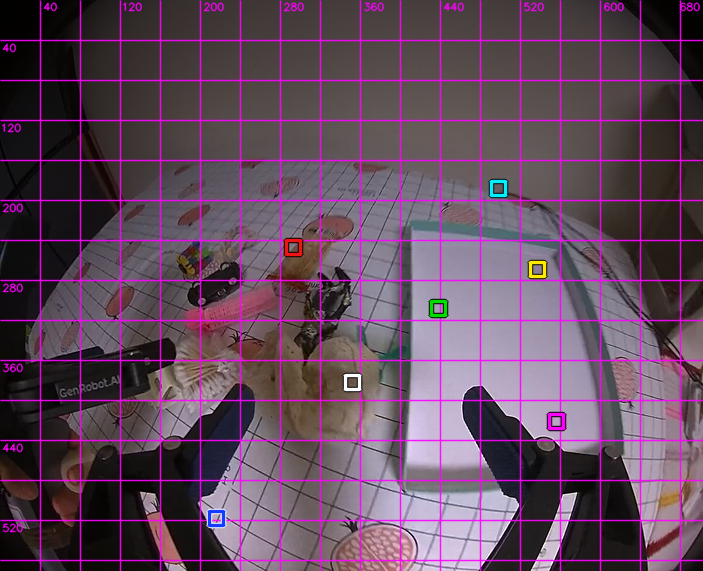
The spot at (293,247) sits 316 mm from the camera.
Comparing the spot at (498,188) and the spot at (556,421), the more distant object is the spot at (498,188).
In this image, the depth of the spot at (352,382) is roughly 184 mm.
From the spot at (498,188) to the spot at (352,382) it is 474 mm.
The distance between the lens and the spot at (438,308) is 275 mm.
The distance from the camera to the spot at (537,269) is 301 mm.
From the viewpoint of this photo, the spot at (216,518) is 163 mm away.
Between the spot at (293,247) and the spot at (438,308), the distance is 182 mm.
